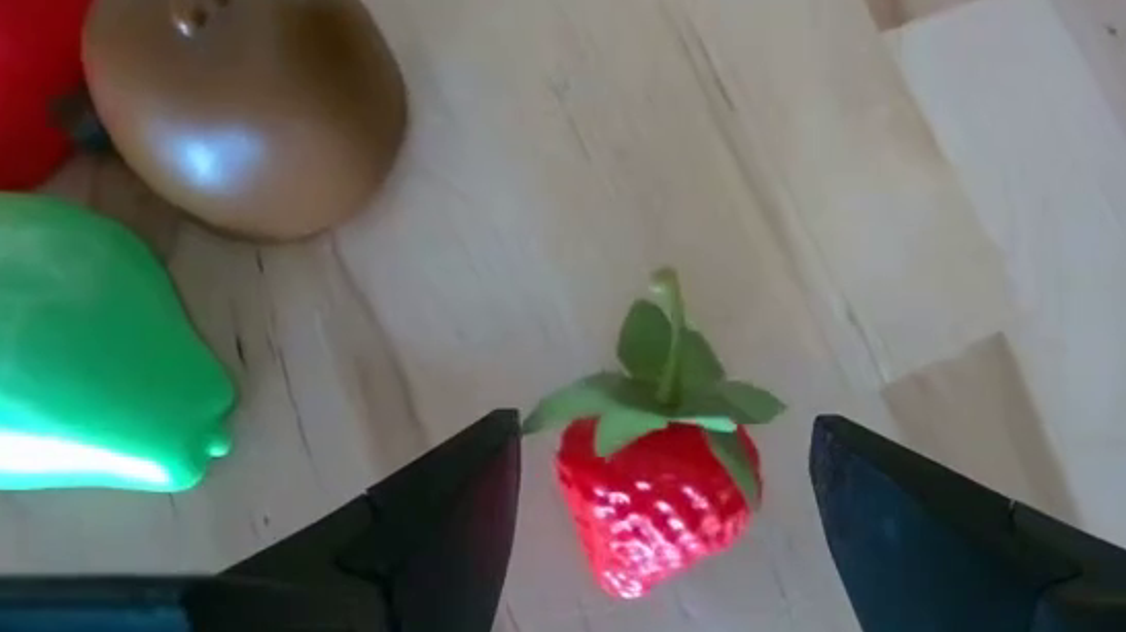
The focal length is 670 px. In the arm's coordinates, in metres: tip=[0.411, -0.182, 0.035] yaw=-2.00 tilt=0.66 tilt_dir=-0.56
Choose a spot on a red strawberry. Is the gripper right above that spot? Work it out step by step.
Red strawberry: pixel (657, 497)
Going straight down, the gripper lands at: (670, 455)
Gap right in the picture ≈ -0.004 m
Gap up in the picture ≈ -0.007 m
Picture right, in the arm's axes = (cos(yaw), sin(yaw)) = (cos(-2.00), sin(-2.00)) = (-0.416, -0.909)
Picture up, in the arm's axes = (-sin(yaw), cos(yaw)) = (0.909, -0.416)
Move = gap right × picture right + gap up × picture up = -0.004 × (-0.416, -0.909) + (-0.007) × (0.909, -0.416) = (-0.005, 0.007) m
Target = tip + move = (0.411, -0.182) + (-0.005, 0.007) = (0.406, -0.175) m
Distance to move = √((-0.005)² + 0.007²) = 0.009 m
Lined up (within 0.02 m)? 0.009 < 0.02, so yes
